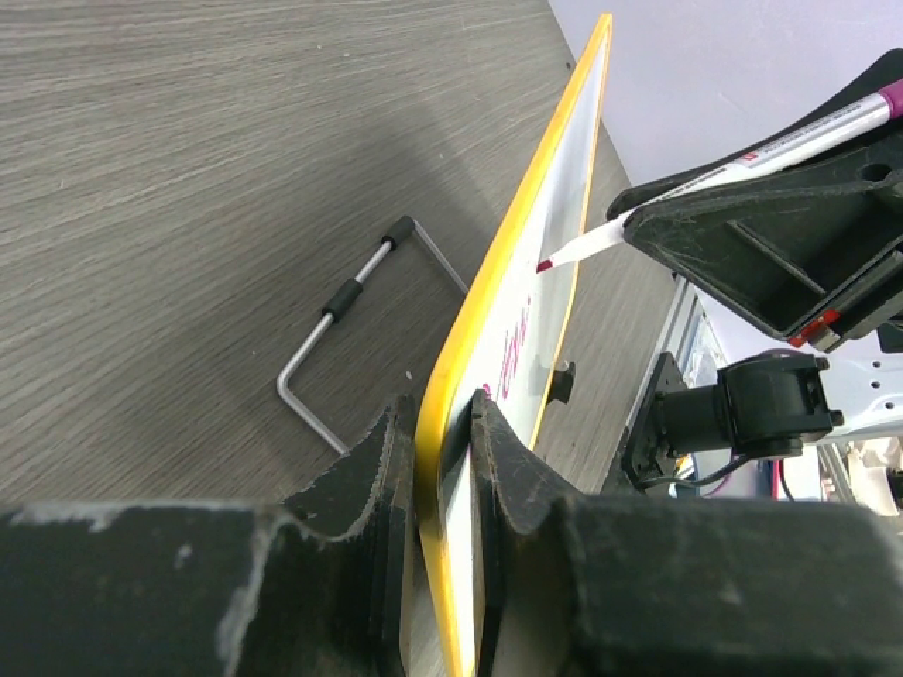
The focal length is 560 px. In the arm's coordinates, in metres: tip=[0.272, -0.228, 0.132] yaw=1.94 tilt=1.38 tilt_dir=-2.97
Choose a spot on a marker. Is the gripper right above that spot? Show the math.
Marker: at (872, 112)
Going straight down, the gripper lands at: (230, 469)
Error right in the picture ≈ 0.092 m
Error up in the picture ≈ 0.097 m
Picture right, in the arm's axes = (cos(yaw), sin(yaw)) = (cos(1.94), sin(1.94)) = (-0.361, 0.933)
Picture up, in the arm's axes = (-sin(yaw), cos(yaw)) = (-0.933, -0.361)
Move = error right · picture right + error up · picture up = 0.092 · (-0.361, 0.933) + 0.097 · (-0.933, -0.361) = (-0.124, 0.051) m
New position = tip + move = (0.272, -0.228) + (-0.124, 0.051) = (0.148, -0.177) m
Length of the move = √((-0.124)² + 0.051²) = 0.134 m
Lined up (within 0.02 m)? 0.134 ≥ 0.02, so no
